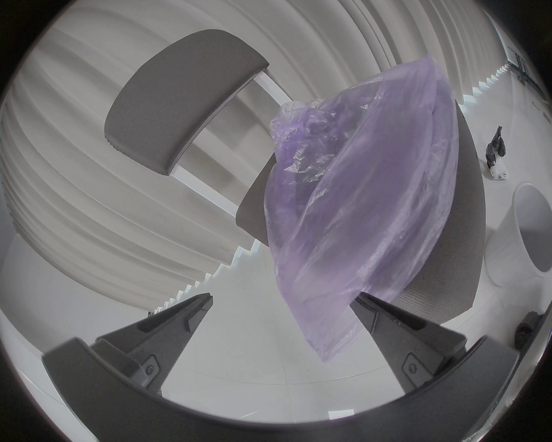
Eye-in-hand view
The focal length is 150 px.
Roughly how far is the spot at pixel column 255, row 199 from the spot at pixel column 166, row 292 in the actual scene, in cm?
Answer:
approx. 141.3 centimeters
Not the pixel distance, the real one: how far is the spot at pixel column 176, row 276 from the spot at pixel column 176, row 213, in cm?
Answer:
approx. 65.0 centimeters
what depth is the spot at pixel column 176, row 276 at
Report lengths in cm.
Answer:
approx. 98.7 centimeters
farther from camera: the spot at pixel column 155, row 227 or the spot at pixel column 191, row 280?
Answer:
the spot at pixel column 191, row 280
